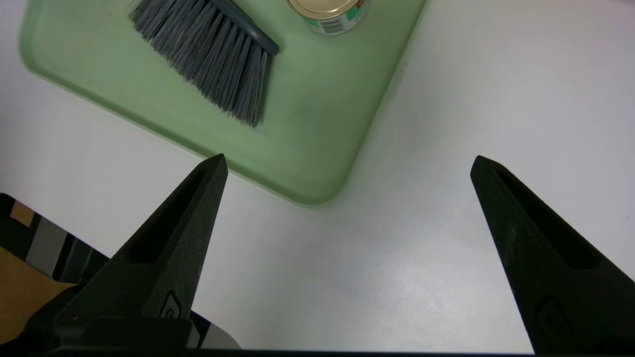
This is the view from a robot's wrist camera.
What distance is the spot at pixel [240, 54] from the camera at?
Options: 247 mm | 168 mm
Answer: 247 mm
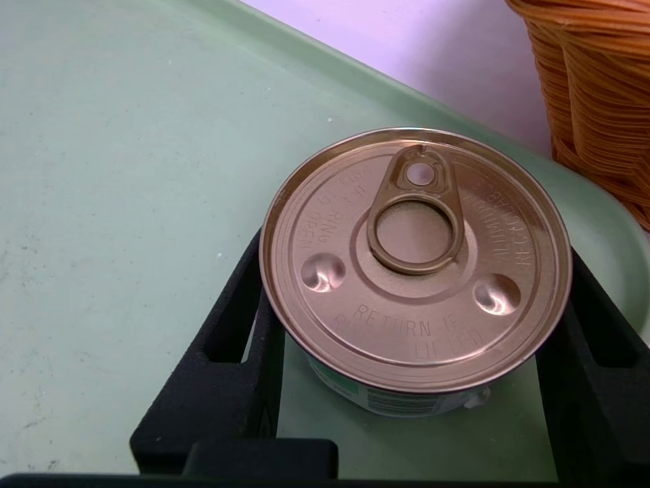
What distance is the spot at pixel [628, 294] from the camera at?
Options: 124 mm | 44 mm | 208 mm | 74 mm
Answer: 124 mm
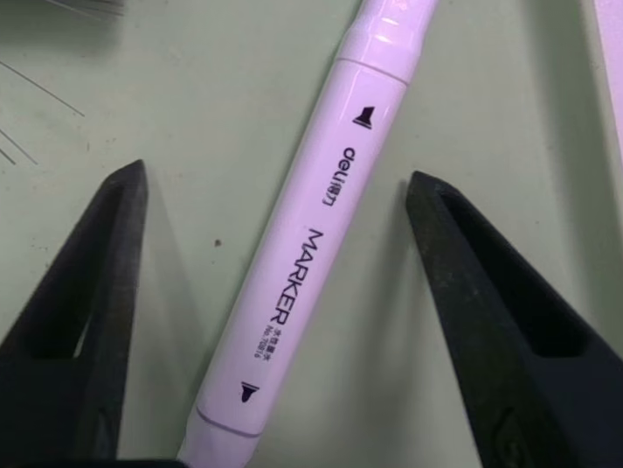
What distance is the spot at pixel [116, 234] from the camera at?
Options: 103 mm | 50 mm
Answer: 103 mm
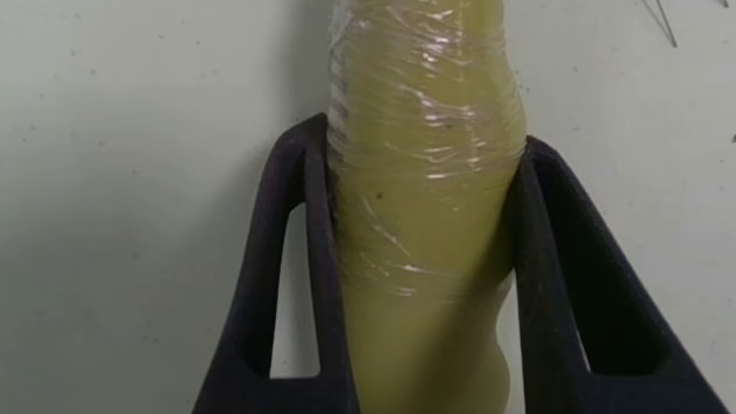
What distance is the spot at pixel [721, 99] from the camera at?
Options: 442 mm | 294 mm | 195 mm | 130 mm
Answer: 130 mm
